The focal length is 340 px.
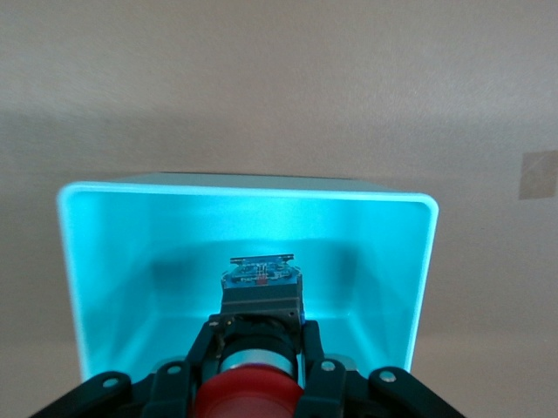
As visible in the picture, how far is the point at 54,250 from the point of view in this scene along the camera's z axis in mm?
203

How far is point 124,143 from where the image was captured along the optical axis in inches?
7.42

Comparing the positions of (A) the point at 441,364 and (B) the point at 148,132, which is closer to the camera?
(B) the point at 148,132

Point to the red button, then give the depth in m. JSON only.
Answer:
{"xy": [248, 394], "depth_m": 0.097}

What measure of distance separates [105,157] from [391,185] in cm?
16.7

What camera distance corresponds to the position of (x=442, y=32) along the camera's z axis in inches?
7.21

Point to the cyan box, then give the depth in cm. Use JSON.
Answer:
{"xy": [96, 261], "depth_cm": 14.2}

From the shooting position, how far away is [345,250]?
212mm

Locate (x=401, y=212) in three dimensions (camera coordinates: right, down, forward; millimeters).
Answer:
(57, 0, 159)

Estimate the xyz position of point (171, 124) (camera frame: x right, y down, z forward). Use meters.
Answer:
(-0.061, -0.049, 0.187)

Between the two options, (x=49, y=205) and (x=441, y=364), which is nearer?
(x=49, y=205)

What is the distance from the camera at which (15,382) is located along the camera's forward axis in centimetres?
22.6

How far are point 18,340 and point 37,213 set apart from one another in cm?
8.9

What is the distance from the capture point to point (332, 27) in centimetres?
17.9

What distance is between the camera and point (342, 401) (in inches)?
3.67

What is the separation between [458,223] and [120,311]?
203 millimetres

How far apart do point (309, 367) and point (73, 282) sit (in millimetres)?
95

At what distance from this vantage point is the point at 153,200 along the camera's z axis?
7.58 inches
